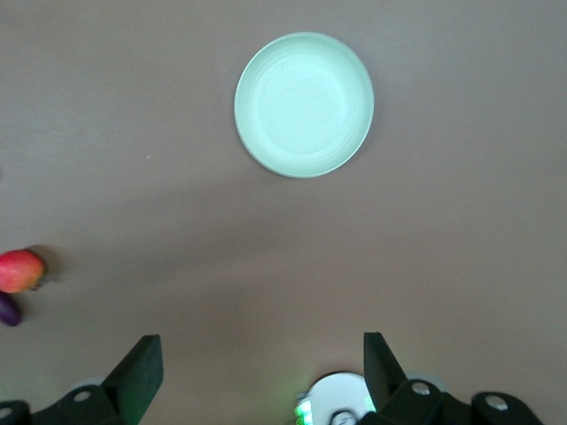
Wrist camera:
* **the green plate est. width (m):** 0.227
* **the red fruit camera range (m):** 0.610
